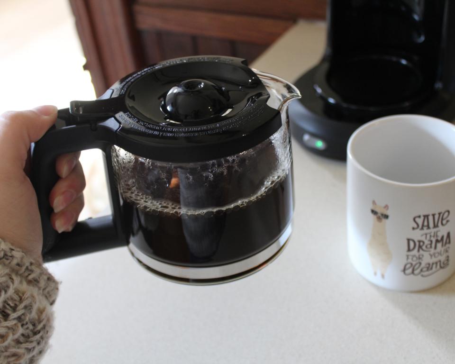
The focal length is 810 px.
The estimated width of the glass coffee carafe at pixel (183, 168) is 171 millimetres.
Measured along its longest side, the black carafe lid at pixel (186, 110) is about 132 millimetres.
